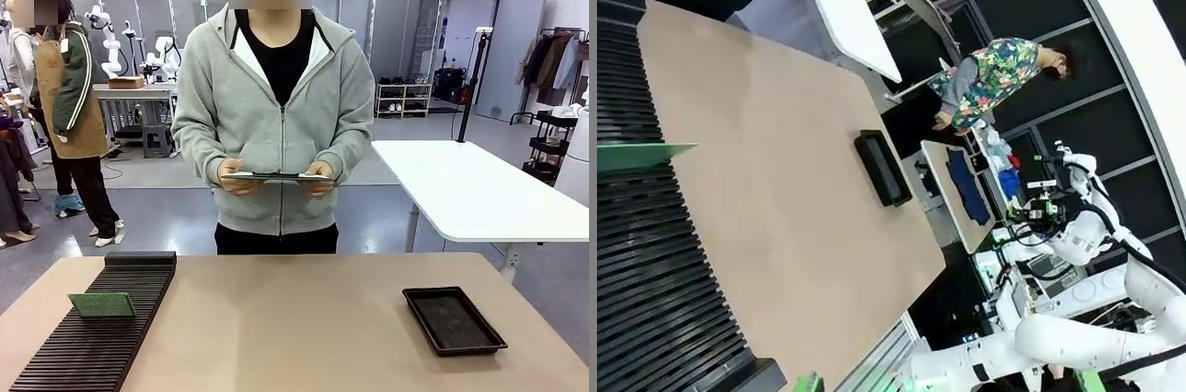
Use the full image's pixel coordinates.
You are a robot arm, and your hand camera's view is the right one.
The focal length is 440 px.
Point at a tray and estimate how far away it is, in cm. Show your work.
Pixel: (881, 168)
Opposite edges: (864, 130), (900, 205)
Apparent span = sqrt((900 - 864)^2 + (205 - 130)^2) = 83 px
Real span ≈ 19.1 cm
Depth = focal length * real span / apparent span = 440 * 19.1 / 83 = 101.3 cm
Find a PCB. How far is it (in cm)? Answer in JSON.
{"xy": [625, 158], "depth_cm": 29.0}
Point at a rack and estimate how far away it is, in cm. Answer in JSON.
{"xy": [635, 278], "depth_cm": 29.7}
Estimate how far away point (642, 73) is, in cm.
36.1
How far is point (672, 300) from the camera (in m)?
0.33
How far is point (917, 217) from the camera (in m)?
1.14
